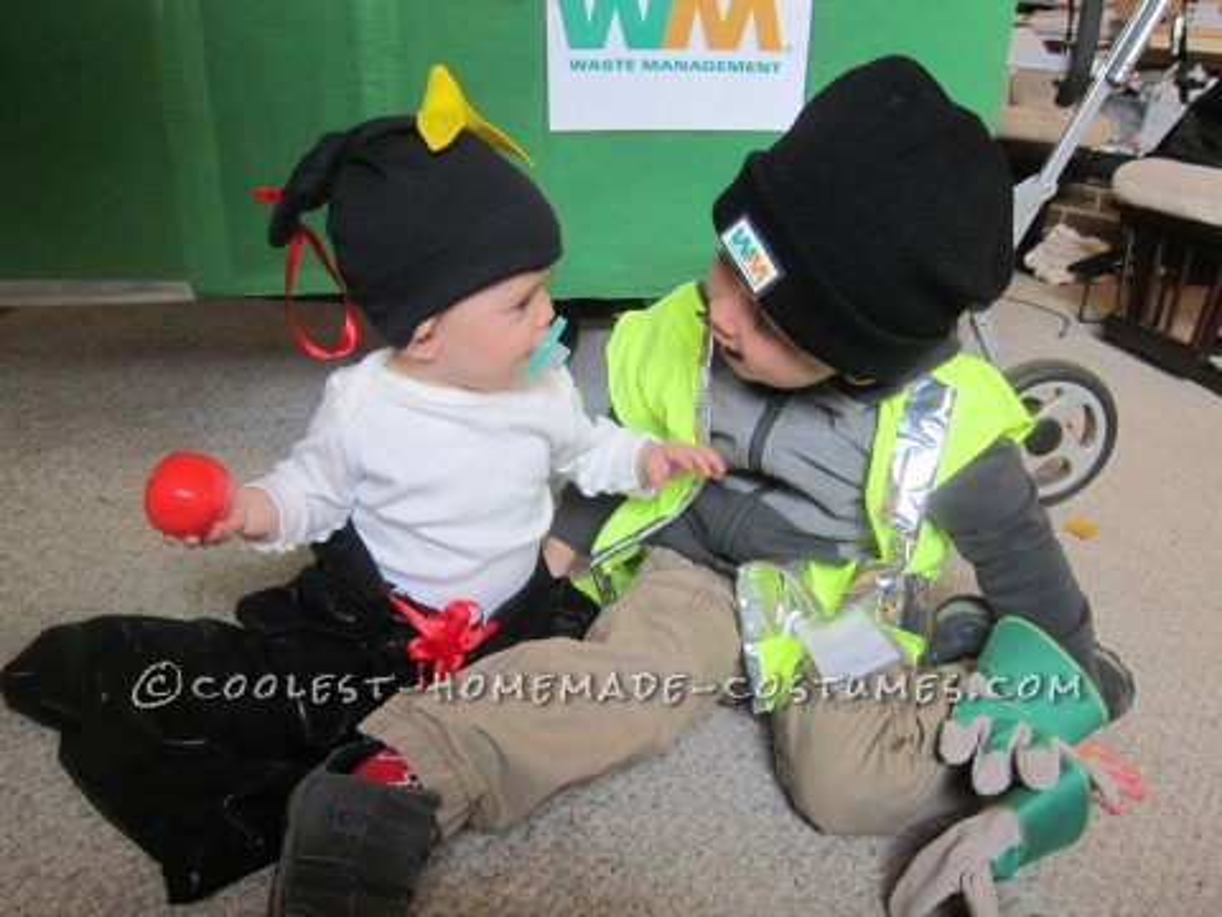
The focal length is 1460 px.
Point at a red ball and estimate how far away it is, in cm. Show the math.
Location: (187, 495)
Opposite edges: (154, 526), (220, 464)
Apparent span = sqrt((220 - 154)**2 + (526 - 464)**2) = 91 px
Physical span ~ 5.8 cm
Depth = focal length * physical span / apparent span = 1460 * 5.8 / 91 = 93.1 cm
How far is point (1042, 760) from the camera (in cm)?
102.0
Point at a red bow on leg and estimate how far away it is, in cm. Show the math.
Location: (441, 638)
Opposite edges: (408, 643), (495, 632)
Apparent span = sqrt((495 - 408)**2 + (643 - 632)**2) = 88 px
Physical span ~ 6.6 cm
Depth = focal length * physical span / apparent span = 1460 * 6.6 / 88 = 109.5 cm
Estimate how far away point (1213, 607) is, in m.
1.353
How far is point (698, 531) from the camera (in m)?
1.233
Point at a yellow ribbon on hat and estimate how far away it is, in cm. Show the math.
Location: (456, 118)
Opposite edges: (426, 95), (533, 166)
Apparent span = sqrt((533 - 426)**2 + (166 - 95)**2) = 128 px
Physical span ~ 8.5 cm
Depth = focal length * physical span / apparent span = 1460 * 8.5 / 128 = 97.0 cm
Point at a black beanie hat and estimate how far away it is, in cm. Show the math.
Location: (874, 222)
Opposite edges: (831, 365), (920, 67)
Apparent span = sqrt((920 - 831)**2 + (365 - 67)**2) = 311 px
Physical span ~ 21.0 cm
Depth = focal length * physical span / apparent span = 1460 * 21.0 / 311 = 98.6 cm
